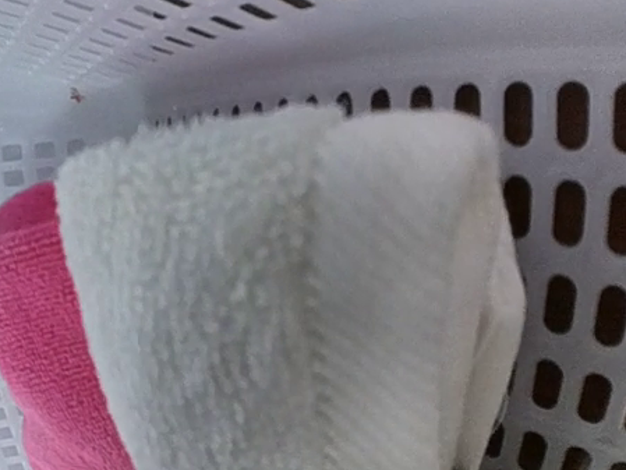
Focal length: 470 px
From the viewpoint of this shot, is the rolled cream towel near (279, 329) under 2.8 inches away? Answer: Yes.
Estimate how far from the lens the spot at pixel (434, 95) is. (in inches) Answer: 3
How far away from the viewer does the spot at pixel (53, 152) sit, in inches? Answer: 7
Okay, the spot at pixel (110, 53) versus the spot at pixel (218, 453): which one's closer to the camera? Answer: spot at pixel (218, 453)
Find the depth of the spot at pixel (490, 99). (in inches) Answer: 3
